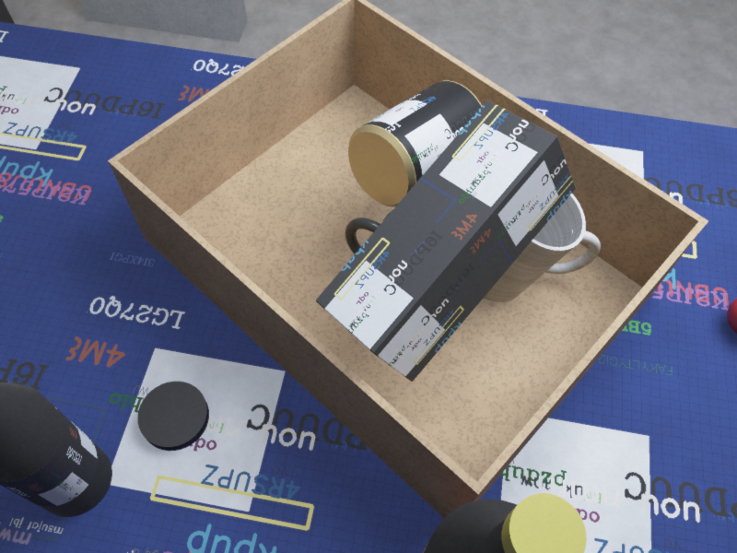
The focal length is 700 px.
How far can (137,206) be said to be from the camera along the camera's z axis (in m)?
0.623

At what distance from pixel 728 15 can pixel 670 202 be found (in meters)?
1.970

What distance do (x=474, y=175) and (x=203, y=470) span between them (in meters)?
0.327

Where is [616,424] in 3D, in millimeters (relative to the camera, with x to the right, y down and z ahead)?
(215, 128, 607)

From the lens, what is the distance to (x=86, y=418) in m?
0.601

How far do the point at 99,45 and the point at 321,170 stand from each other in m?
0.328

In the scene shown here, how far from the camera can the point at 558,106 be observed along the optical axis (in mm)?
793

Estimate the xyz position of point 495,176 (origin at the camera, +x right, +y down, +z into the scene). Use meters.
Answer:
(0.087, -0.069, 0.481)

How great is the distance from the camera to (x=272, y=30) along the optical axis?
82.90 inches

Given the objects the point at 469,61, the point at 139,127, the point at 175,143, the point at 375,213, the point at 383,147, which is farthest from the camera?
the point at 469,61

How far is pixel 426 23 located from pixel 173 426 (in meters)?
1.820

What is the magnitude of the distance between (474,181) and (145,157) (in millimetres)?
300

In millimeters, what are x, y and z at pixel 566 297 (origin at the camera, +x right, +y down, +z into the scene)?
(188, 20, 666)

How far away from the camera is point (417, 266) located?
479 millimetres

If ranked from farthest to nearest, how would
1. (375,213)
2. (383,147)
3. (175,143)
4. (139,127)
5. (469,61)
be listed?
(469,61) > (139,127) > (375,213) > (175,143) > (383,147)

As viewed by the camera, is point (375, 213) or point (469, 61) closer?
point (375, 213)

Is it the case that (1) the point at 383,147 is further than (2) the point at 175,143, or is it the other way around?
(2) the point at 175,143

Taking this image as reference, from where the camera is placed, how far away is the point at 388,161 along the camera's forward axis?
567 mm

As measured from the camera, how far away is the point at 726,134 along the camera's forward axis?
2.548 ft

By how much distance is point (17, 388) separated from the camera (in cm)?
44.8

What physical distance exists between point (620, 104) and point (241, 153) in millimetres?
1561

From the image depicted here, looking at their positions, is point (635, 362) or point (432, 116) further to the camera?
point (635, 362)

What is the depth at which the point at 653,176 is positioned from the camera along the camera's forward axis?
2.444 feet
